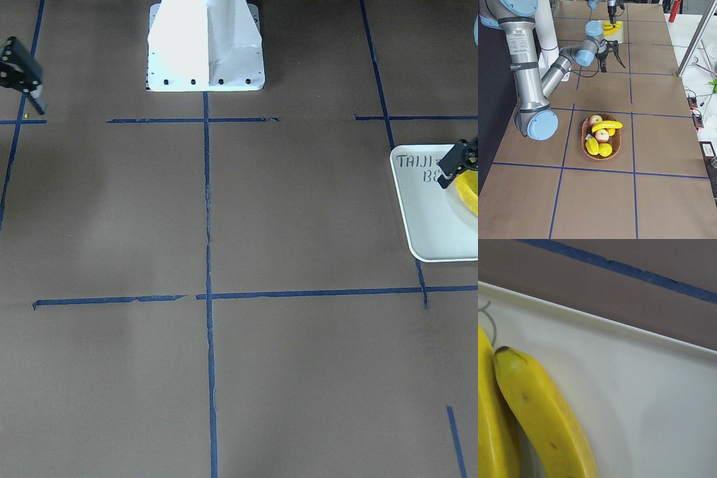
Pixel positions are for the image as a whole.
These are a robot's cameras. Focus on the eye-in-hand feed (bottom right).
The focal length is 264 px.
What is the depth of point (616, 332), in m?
0.228
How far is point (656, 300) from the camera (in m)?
0.238
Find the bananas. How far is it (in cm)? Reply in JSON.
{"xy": [540, 415], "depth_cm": 17.9}
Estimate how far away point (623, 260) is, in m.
0.238
